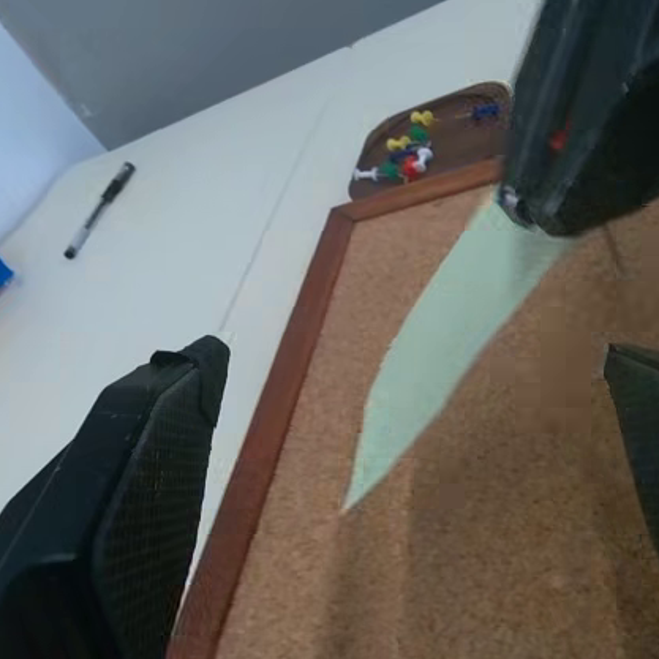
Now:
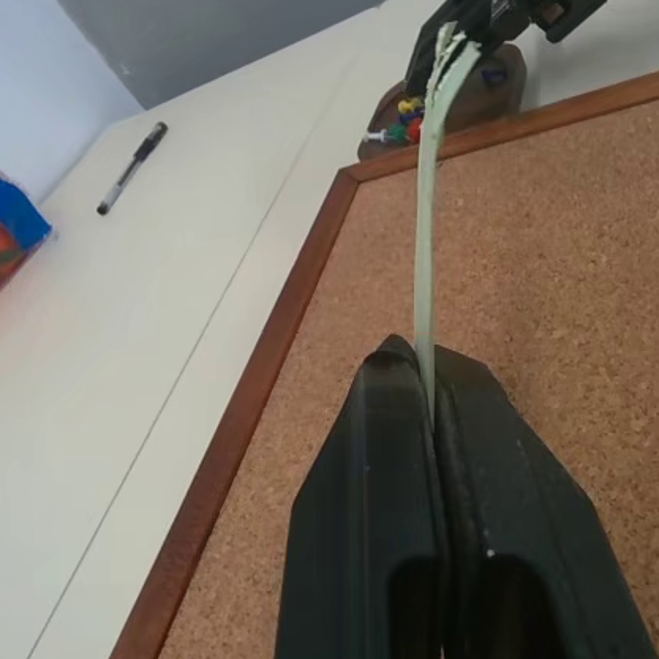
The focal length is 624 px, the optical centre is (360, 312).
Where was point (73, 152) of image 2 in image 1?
[33, 194]
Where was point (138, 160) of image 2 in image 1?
[105, 201]
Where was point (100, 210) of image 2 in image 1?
[67, 254]
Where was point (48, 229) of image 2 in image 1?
[9, 275]
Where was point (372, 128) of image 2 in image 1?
[361, 166]
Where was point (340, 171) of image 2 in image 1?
[333, 210]
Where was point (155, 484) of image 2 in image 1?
hidden
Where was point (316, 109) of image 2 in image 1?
[296, 148]
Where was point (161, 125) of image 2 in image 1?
[129, 165]
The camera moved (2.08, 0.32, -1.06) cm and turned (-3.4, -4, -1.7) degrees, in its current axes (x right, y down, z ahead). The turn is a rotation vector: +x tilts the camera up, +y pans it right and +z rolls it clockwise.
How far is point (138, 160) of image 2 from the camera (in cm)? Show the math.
Same point in image 1: (105, 201)
Lens distortion: small
With the camera's turn undone = (105, 201) rotated by (3.4, 4, 1.7) degrees = (156, 159)
Shift in x = 156 - 138 = 18 px
Pixels from centre = 156 - 360 = -204 px
Depth = (focal length * move right - pixels from centre * move ahead) / shift = (624 * 2.08 - (-204) * (-1.06)) / 18 = (1297.92 - 216.24) / 18 = 1081.68 / 18 = 60.1 cm
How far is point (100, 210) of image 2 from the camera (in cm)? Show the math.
Same point in image 1: (67, 254)
Lens distortion: small
With the camera's turn undone = (67, 254) rotated by (3.4, 4, 1.7) degrees = (119, 211)
Shift in x = 119 - 100 = 19 px
Pixels from centre = 119 - 360 = -241 px
Depth = (focal length * move right - pixels from centre * move ahead) / shift = (624 * 2.08 - (-241) * (-1.06)) / 19 = (1297.92 - 255.46) / 19 = 1042.46 / 19 = 54.9 cm
